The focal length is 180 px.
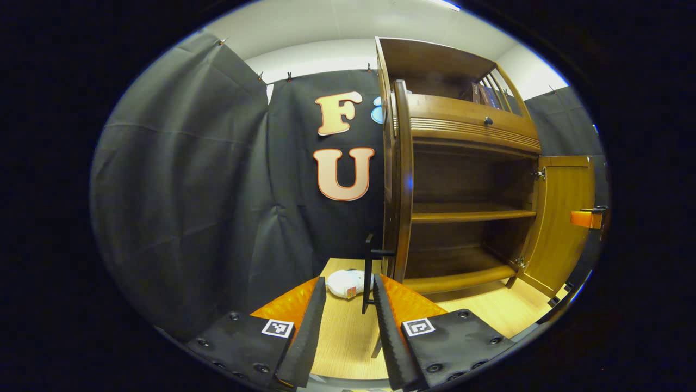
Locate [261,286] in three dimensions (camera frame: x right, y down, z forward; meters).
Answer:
(-0.470, 0.542, 0.749)

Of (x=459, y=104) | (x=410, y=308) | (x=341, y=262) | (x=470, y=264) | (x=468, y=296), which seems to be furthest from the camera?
(x=341, y=262)

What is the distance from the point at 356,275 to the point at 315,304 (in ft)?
1.867

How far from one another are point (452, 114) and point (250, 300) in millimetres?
1189

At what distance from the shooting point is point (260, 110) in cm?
80.4

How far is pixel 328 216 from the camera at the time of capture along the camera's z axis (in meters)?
0.953

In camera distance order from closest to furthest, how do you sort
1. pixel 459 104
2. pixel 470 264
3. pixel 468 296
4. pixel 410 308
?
1. pixel 410 308
2. pixel 459 104
3. pixel 468 296
4. pixel 470 264

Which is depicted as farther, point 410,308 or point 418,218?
point 418,218

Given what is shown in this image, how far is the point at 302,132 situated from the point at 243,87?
1.571 feet

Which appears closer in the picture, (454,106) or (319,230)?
(454,106)

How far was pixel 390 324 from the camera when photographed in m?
0.068

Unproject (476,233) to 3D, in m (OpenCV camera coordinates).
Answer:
(0.658, 0.204, 0.701)

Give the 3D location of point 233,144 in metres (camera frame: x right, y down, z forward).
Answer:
(-0.520, -0.279, 0.628)

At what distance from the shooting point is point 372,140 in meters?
0.854

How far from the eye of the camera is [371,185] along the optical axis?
2.943 ft

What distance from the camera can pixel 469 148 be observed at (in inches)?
14.54

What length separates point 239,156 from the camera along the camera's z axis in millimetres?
677

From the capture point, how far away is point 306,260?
100.3cm

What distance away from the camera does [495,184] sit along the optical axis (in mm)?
611

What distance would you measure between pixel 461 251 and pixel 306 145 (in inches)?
40.57

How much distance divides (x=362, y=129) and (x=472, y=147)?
2.018ft

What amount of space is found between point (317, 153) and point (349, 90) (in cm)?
48.1

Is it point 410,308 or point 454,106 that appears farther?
point 454,106
